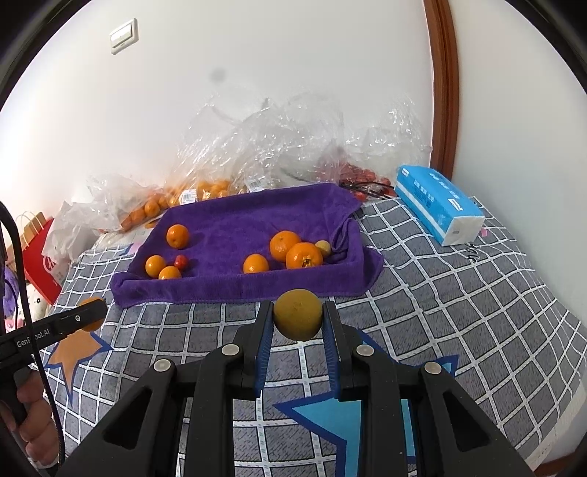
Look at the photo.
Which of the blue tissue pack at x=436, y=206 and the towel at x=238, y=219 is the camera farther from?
Probably the towel.

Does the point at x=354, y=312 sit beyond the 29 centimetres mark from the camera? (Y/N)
N.

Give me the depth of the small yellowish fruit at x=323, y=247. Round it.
Maybe 28 centimetres.

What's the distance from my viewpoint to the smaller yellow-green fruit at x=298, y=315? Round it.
11 centimetres, roughly.

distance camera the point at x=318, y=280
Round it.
Close to 24 centimetres.

